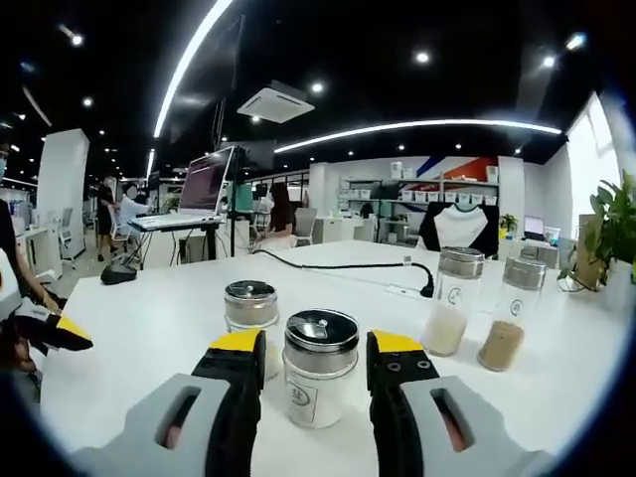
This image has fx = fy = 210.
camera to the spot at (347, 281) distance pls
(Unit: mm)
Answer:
454 mm.
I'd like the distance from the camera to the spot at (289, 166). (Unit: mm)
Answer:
5820 mm.
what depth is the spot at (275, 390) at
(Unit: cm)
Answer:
14.7 cm.
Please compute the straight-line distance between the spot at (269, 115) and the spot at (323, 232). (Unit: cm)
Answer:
220.7 cm.
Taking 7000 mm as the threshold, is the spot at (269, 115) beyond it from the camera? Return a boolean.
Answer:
False
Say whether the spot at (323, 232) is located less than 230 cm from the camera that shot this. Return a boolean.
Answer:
False
